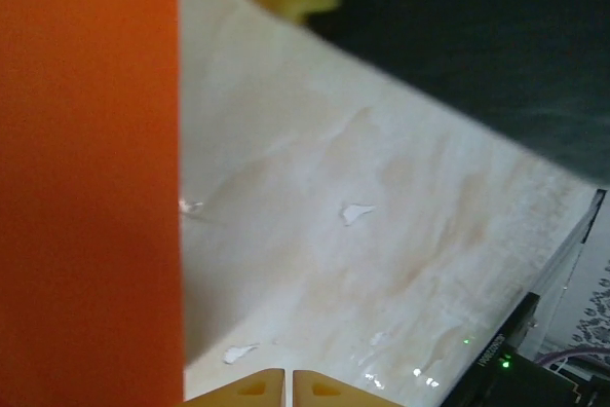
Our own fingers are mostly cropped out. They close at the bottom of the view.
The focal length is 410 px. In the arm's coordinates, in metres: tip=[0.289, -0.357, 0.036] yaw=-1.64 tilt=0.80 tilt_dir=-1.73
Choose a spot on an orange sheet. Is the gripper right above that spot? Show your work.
Orange sheet: pixel (72, 282)
Spot straight below the gripper: (235, 346)
Error right in the image ~ -0.033 m
Error up in the image ~ 0.038 m
Image right, in the arm's axes = (cos(yaw), sin(yaw)) = (cos(-1.64), sin(-1.64)) = (-0.069, -0.998)
Image up, in the arm's axes = (-sin(yaw), cos(yaw)) = (0.998, -0.069)
Move = error right * image right + error up * image up = -0.033 * (-0.069, -0.998) + 0.038 * (0.998, -0.069) = (0.040, 0.030) m
Goal = tip + move = (0.289, -0.357) + (0.040, 0.030) = (0.329, -0.327) m
Distance to move = sqrt(0.040**2 + 0.030**2) = 0.050 m
Lined up (within 0.02 m)? 0.050 >= 0.02, so no
